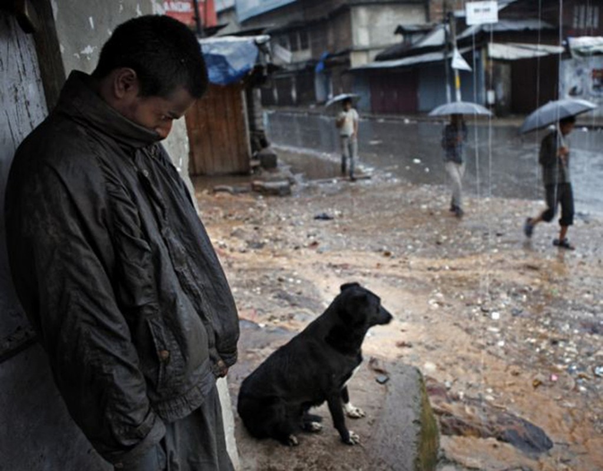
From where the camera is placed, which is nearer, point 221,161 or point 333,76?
point 221,161

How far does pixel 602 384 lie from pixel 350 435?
8.16 feet

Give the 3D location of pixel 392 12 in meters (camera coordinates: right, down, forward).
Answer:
(5.77, -14.18, 33.91)

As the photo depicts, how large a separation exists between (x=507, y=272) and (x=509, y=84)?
18276 millimetres

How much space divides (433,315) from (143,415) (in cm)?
453

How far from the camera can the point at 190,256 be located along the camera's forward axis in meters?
1.60

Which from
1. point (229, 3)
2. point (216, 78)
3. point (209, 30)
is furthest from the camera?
point (229, 3)

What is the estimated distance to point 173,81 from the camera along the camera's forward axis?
1396mm

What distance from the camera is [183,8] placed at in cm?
1190

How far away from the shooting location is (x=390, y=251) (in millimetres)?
7625

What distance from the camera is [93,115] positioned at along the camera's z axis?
1.36 metres

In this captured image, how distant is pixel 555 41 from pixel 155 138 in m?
25.0

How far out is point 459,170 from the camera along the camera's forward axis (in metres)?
9.08

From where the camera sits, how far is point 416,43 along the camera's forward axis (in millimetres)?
27031

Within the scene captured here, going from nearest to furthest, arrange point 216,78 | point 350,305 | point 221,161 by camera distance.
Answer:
point 350,305 → point 216,78 → point 221,161

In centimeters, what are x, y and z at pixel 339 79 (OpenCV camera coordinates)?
(250, -1024, 3512)

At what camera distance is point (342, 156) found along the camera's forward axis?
44.5ft

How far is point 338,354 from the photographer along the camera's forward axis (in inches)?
111

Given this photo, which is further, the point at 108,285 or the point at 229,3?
the point at 229,3

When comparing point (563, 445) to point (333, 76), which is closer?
point (563, 445)

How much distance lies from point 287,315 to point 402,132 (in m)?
17.0

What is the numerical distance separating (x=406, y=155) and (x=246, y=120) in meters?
5.10

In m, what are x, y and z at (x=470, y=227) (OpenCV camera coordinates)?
(2.65, -0.12, 8.38)
